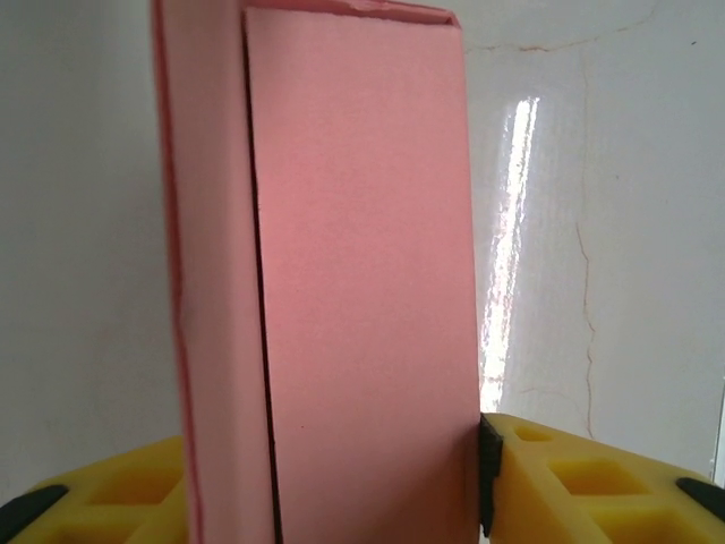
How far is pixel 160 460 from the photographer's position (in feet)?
0.235

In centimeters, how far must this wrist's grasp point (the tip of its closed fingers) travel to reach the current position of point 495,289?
11.4

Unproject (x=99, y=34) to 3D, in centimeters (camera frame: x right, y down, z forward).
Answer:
(-9.9, -8.8, 16.5)

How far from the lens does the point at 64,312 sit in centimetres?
16.6

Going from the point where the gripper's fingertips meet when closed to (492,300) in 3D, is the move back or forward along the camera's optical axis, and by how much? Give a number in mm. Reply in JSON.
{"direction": "forward", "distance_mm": 96}

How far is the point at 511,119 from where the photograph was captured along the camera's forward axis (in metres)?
0.188

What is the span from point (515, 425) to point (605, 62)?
0.181m

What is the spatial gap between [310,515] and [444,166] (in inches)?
2.33

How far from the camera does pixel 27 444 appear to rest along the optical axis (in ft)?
0.542

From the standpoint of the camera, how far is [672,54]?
0.651 feet

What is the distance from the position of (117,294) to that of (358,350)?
13.6cm

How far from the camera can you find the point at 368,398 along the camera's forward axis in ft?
0.230

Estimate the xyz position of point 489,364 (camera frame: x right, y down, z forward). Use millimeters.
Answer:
(54, 40, 190)

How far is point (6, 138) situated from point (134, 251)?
0.060 meters

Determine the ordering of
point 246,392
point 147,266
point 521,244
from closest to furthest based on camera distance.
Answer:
point 246,392, point 147,266, point 521,244

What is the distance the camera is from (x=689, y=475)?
0.065 meters

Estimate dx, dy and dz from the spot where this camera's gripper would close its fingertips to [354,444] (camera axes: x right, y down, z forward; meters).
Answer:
(-0.003, -0.008, -0.024)

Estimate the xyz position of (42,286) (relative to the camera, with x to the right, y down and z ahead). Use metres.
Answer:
(-0.120, 0.006, 0.164)

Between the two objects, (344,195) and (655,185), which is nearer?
(344,195)

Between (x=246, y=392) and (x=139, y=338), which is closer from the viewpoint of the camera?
(x=246, y=392)

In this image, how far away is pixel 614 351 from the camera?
0.652ft

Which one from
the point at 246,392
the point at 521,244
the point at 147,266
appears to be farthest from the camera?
the point at 521,244

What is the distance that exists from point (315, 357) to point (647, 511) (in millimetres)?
49

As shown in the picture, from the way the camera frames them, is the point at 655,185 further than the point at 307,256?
Yes

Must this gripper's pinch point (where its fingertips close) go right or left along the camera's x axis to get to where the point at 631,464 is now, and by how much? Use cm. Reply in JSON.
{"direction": "right", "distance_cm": 4.0}

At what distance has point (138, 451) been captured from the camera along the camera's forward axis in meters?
0.074

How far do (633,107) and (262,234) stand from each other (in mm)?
201
